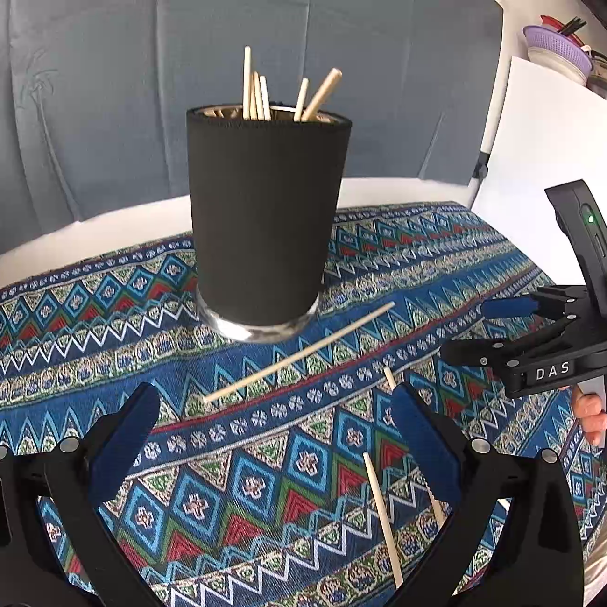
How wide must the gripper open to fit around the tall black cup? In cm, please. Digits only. 9.6
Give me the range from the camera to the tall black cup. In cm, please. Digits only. 16.3
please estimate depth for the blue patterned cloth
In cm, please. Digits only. 19.1
